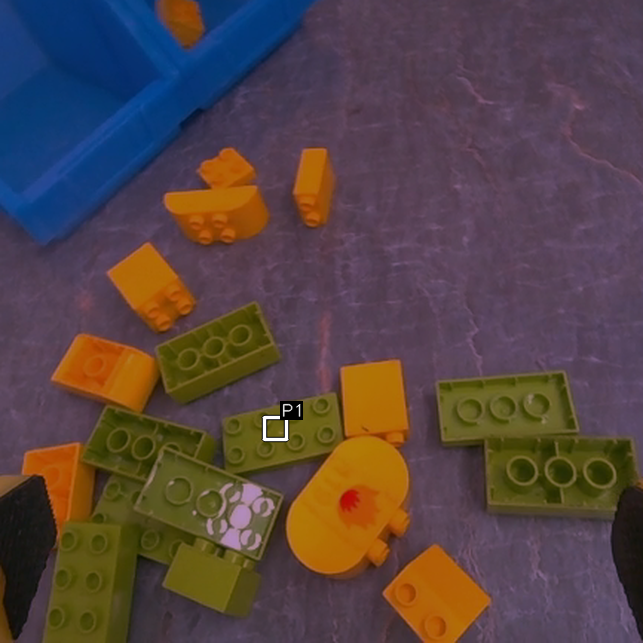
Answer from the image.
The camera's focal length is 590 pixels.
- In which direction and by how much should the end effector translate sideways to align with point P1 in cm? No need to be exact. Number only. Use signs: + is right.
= -3
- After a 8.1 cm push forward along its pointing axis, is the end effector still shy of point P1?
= Yep
